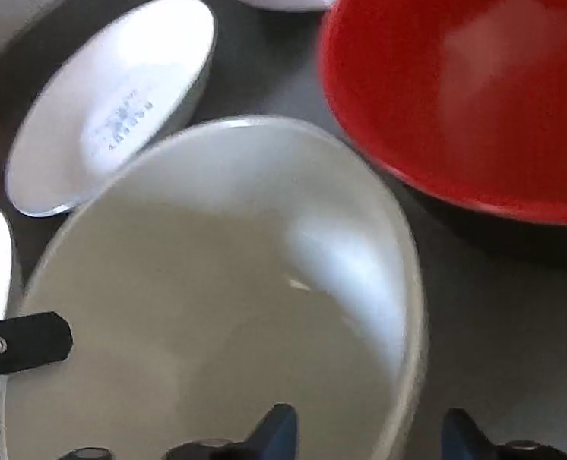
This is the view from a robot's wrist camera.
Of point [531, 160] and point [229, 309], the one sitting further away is point [229, 309].
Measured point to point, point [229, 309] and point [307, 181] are 6.9 cm apart.
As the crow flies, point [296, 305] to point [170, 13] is 25.6 cm.
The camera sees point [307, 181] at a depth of 18.2 cm.
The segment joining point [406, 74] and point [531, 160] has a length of 5.6 cm.
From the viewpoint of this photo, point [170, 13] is 37.4 cm away.
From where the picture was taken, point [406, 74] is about 20.1 cm away.
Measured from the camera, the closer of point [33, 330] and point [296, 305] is point [33, 330].
